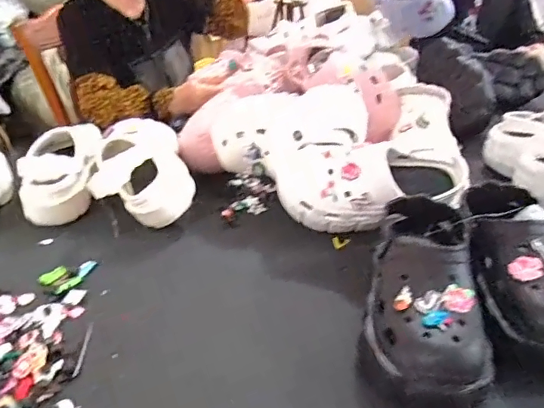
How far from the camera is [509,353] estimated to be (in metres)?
0.45

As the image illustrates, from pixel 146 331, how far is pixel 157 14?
3.180 feet

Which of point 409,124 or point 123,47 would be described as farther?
point 123,47

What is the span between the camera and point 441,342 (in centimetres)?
41.7

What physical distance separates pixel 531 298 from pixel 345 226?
0.835 feet

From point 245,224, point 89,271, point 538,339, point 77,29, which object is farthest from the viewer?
point 77,29

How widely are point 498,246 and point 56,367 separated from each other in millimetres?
484

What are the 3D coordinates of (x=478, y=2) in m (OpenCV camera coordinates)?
(0.598, -0.582, 1.465)

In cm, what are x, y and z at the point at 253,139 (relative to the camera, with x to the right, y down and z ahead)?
(-2.9, -9.4, 72.7)

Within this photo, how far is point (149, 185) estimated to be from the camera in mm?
679

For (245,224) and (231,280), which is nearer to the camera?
(231,280)

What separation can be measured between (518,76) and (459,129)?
0.18 meters

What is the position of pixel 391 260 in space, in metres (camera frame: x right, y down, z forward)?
(0.121, 0.058, 0.490)

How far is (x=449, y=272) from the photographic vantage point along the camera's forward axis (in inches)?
18.34

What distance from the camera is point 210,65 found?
116.0 cm

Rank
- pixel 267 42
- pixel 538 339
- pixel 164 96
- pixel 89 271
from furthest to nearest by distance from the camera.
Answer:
pixel 267 42 > pixel 164 96 > pixel 89 271 > pixel 538 339

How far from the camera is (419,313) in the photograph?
0.44 metres

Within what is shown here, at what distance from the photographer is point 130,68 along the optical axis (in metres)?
1.27

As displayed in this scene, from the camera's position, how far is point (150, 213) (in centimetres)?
67.9

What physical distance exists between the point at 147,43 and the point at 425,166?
2.924 feet

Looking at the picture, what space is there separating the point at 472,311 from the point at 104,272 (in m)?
0.44

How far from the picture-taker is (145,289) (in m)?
0.59

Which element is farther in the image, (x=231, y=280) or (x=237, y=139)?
(x=237, y=139)
